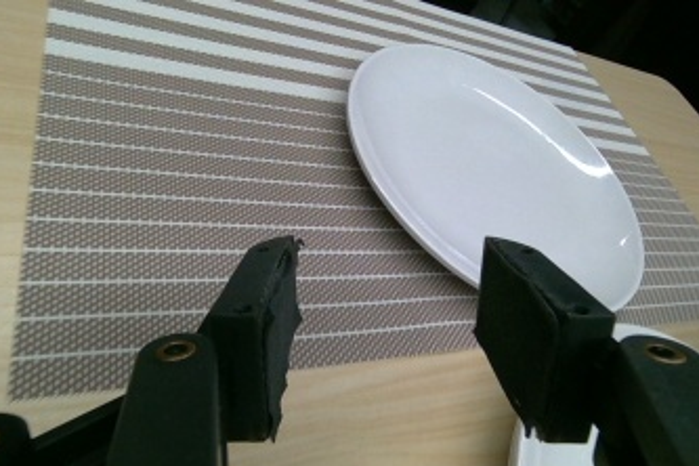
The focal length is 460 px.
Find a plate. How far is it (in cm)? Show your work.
Pixel: (485, 168)
Edges: (363, 61), (624, 302)
Size in pixels = √((624 − 363)² + (302 − 61)²) = 355 px
True size ≈ 19.7 cm
Depth = focal length × true size ÷ size in pixels = 460 × 19.7 ÷ 355 = 25.5 cm
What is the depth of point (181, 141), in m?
0.21
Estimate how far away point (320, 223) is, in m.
0.21
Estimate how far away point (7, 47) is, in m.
0.20
